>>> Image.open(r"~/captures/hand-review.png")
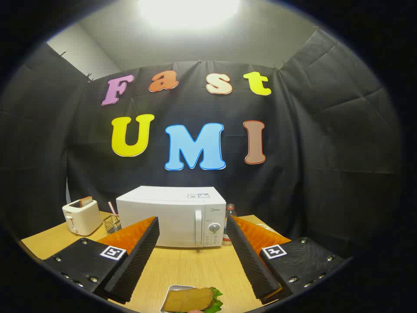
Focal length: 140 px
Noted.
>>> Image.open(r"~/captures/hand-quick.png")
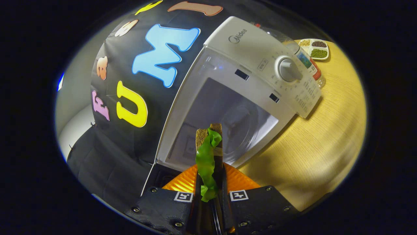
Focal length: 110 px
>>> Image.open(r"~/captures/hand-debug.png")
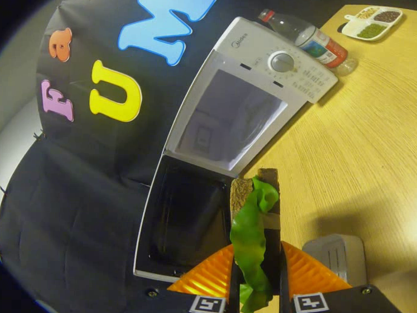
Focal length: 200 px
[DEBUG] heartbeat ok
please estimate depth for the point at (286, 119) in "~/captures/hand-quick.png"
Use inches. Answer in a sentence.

The distance from the camera to the point at (286, 119) in "~/captures/hand-quick.png" is 7.0 inches.

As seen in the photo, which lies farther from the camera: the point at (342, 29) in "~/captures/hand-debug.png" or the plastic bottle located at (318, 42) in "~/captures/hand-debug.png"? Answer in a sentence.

Seen from the camera, of the point at (342, 29) in "~/captures/hand-debug.png" and the plastic bottle located at (318, 42) in "~/captures/hand-debug.png" the further one is the point at (342, 29) in "~/captures/hand-debug.png".

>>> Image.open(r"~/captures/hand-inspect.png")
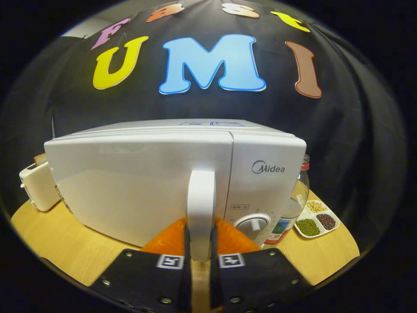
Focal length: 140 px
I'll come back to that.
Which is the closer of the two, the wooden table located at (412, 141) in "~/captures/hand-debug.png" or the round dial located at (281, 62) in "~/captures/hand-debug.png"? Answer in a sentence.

For the wooden table located at (412, 141) in "~/captures/hand-debug.png" versus the round dial located at (281, 62) in "~/captures/hand-debug.png", closer to the camera is the wooden table.

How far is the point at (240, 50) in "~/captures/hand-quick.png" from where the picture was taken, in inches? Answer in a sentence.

The range from the camera to the point at (240, 50) in "~/captures/hand-quick.png" is 3.6 inches.

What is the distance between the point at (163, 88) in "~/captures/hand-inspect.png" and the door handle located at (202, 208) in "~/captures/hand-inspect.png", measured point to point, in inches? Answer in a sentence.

The real-world distance between the point at (163, 88) in "~/captures/hand-inspect.png" and the door handle located at (202, 208) in "~/captures/hand-inspect.png" is approximately 18.7 inches.

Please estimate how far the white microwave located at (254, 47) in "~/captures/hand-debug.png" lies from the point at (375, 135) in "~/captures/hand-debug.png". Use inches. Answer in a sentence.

The point at (375, 135) in "~/captures/hand-debug.png" lies at a distance from the white microwave located at (254, 47) in "~/captures/hand-debug.png" of about 9.4 inches.

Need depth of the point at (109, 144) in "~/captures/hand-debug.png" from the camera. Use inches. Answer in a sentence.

The point at (109, 144) in "~/captures/hand-debug.png" lies at roughly 40.2 inches from the camera.

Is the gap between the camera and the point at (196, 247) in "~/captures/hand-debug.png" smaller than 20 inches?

yes

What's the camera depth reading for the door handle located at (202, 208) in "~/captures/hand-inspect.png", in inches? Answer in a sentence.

The distance between the lens and the door handle located at (202, 208) in "~/captures/hand-inspect.png" is 3.7 inches.

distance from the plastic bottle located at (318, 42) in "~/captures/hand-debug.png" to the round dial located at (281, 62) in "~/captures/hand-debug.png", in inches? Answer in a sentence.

A straight line from the plastic bottle located at (318, 42) in "~/captures/hand-debug.png" to the round dial located at (281, 62) in "~/captures/hand-debug.png" would be 3.2 inches long.

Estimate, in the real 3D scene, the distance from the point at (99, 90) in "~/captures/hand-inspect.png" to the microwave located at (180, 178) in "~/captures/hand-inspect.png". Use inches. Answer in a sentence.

The 3D distance between the point at (99, 90) in "~/captures/hand-inspect.png" and the microwave located at (180, 178) in "~/captures/hand-inspect.png" comes to 26.0 inches.

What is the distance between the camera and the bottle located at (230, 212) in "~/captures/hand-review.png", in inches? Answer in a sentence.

Judging by eye, the bottle located at (230, 212) in "~/captures/hand-review.png" is 19.1 inches from the camera.

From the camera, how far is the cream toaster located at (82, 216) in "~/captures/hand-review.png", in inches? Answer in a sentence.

In camera coordinates, the cream toaster located at (82, 216) in "~/captures/hand-review.png" has a depth of 14.2 inches.

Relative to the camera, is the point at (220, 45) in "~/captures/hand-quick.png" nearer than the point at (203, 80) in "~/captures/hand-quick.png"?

yes

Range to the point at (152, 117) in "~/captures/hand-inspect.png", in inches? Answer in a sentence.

The depth at the point at (152, 117) in "~/captures/hand-inspect.png" is 17.9 inches.

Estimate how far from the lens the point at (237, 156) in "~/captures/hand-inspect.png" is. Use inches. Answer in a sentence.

Judging by eye, the point at (237, 156) in "~/captures/hand-inspect.png" is 4.1 inches from the camera.

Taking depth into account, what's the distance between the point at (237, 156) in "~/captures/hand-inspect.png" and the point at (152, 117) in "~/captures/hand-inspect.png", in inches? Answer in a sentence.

The segment joining the point at (237, 156) in "~/captures/hand-inspect.png" and the point at (152, 117) in "~/captures/hand-inspect.png" has a length of 17.4 inches.

